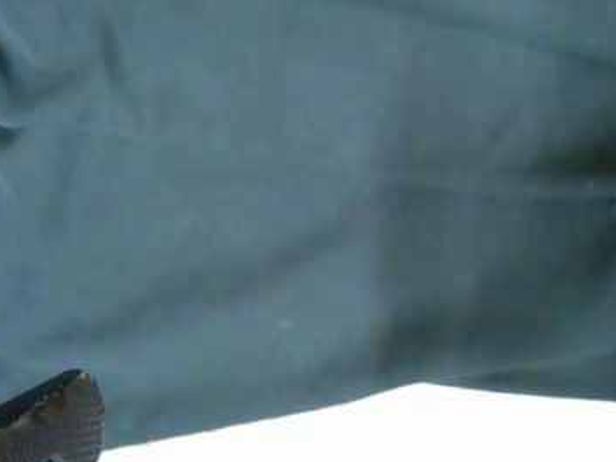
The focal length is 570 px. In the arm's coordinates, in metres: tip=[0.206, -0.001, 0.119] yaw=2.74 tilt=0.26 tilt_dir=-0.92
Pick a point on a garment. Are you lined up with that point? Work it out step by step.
Garment: pixel (283, 149)
Going straight down, the gripper lands at: (443, 188)
Error right in the picture ≈ -0.065 m
Error up in the picture ≈ 0.012 m
Picture right, in the arm's axes = (cos(yaw), sin(yaw)) = (cos(2.74), sin(2.74)) = (-0.920, 0.391)
Picture up, in the arm's axes = (-sin(yaw), cos(yaw)) = (-0.391, -0.920)
Move = error right × picture right + error up × picture up = -0.065 × (-0.920, 0.391) + 0.012 × (-0.391, -0.920) = (0.055, -0.036) m
New position = tip + move = (0.206, -0.001) + (0.055, -0.036) = (0.261, -0.037) m
Distance to move = √(0.055² + (-0.036)²) = 0.066 m
Lined up (within 0.02 m)? 0.066 ≥ 0.02, so no
